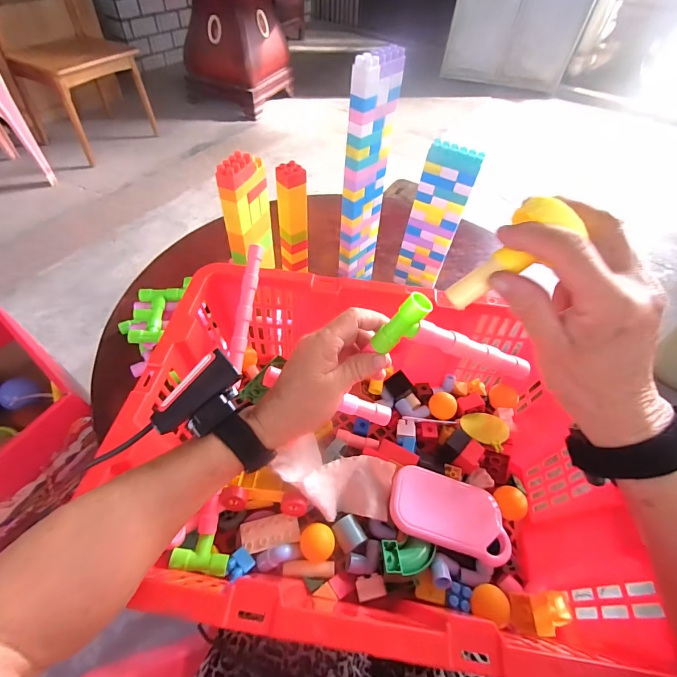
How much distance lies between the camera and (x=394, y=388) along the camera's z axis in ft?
1.725

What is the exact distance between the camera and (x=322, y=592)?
38.1cm

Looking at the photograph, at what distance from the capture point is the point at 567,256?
0.627ft

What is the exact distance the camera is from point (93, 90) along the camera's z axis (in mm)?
1859

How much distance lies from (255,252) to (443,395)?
12.38 inches

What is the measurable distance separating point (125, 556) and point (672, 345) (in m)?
1.510

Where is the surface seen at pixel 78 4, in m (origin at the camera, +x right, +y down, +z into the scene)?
(-1.154, -1.477, 1.603)

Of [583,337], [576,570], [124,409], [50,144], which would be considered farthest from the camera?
[50,144]

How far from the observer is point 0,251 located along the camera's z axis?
1502mm

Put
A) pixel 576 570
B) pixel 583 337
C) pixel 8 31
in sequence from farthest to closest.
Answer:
1. pixel 8 31
2. pixel 576 570
3. pixel 583 337

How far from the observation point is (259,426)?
282 mm

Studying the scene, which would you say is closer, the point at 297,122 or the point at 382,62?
the point at 382,62

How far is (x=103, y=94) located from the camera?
190.3 centimetres

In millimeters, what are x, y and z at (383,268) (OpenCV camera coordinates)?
(86, -136, 734)

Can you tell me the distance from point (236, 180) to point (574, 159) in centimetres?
205.5

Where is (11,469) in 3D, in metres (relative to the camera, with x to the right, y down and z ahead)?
(-0.402, 0.160, 0.452)

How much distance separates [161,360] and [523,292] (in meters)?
0.339

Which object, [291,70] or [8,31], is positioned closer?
[8,31]

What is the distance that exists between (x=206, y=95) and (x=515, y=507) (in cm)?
246.6

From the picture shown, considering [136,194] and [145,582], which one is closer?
[145,582]

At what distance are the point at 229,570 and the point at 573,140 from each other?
7.839 feet

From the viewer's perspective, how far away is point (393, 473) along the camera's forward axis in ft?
1.412

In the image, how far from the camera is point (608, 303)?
185 millimetres
